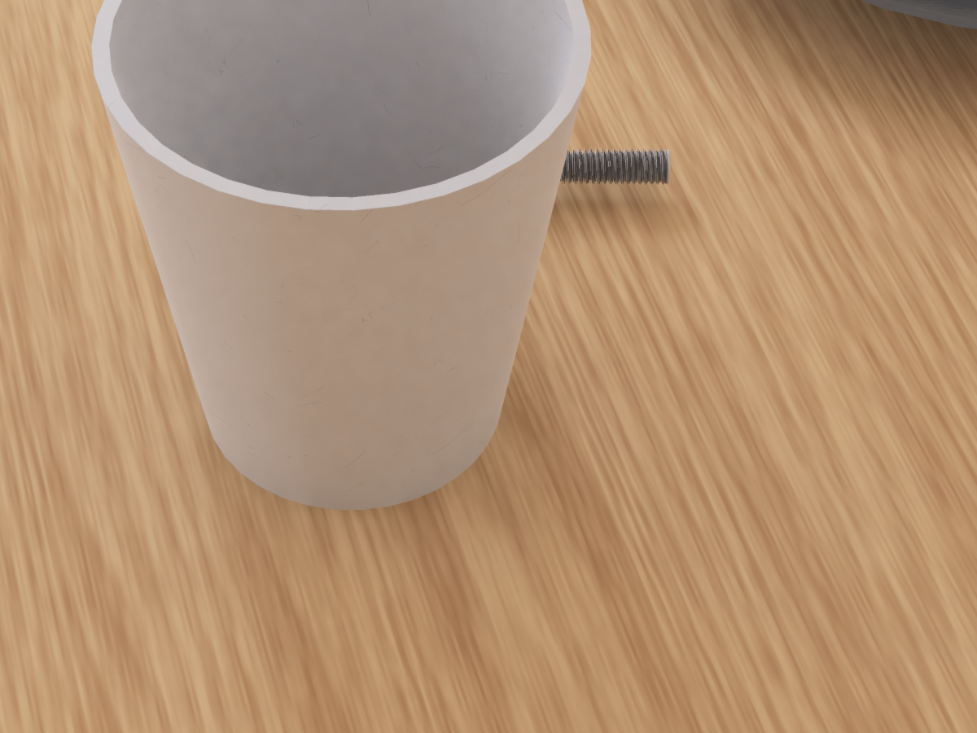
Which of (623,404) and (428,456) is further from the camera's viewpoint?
(623,404)

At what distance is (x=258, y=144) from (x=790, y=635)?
140 mm

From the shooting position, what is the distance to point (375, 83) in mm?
456

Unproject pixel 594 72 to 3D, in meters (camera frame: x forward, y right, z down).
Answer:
(0.541, 0.025, -0.068)

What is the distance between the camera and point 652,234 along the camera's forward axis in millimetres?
506

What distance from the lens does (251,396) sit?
42.8cm

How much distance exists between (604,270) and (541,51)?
8.4 centimetres

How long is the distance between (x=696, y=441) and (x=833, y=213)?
7.4 cm

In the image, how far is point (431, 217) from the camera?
0.382m

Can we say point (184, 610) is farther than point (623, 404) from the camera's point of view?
No

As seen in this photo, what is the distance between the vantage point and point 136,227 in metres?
0.504

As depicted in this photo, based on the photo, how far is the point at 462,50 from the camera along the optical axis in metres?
0.444

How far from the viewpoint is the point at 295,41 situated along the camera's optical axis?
0.448 meters

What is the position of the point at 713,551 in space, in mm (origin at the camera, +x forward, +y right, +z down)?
(448, 43, 36)

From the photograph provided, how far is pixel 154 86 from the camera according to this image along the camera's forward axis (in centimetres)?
42.6

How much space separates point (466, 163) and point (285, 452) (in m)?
0.068

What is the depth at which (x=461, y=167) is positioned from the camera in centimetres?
46.0

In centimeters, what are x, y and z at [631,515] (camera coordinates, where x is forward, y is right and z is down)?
(45.4, 2.8, 2.9)

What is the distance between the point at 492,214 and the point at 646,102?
0.499 ft

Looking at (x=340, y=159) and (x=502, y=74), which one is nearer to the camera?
(x=502, y=74)

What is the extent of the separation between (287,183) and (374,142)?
0.019 metres
